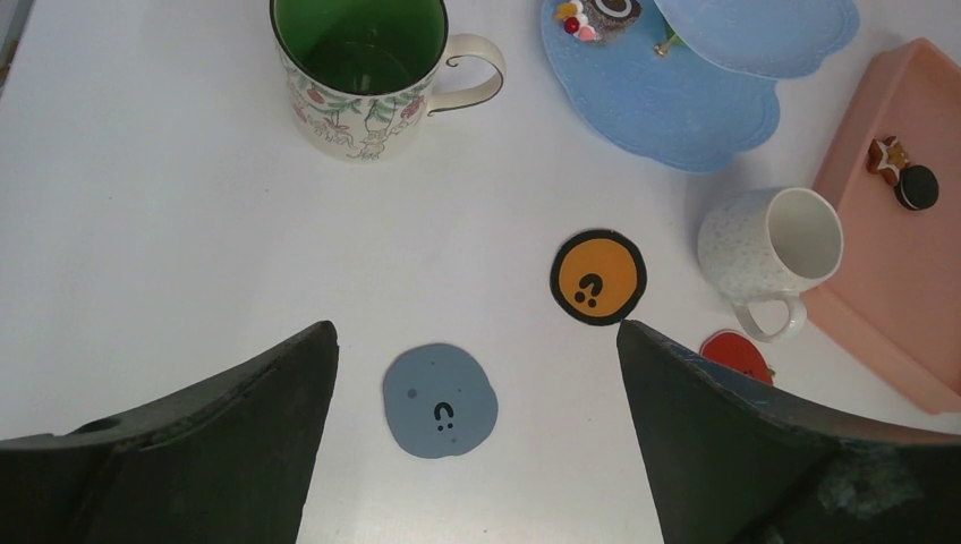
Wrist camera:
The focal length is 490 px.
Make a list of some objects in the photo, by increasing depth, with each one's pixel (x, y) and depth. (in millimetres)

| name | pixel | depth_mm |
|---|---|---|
| gray coaster | [440, 402] | 366 |
| floral mug | [360, 74] | 386 |
| orange coaster | [598, 277] | 417 |
| white mug | [782, 244] | 419 |
| pink tray | [893, 302] | 483 |
| brown star cookie | [886, 158] | 492 |
| black round cookie | [917, 188] | 494 |

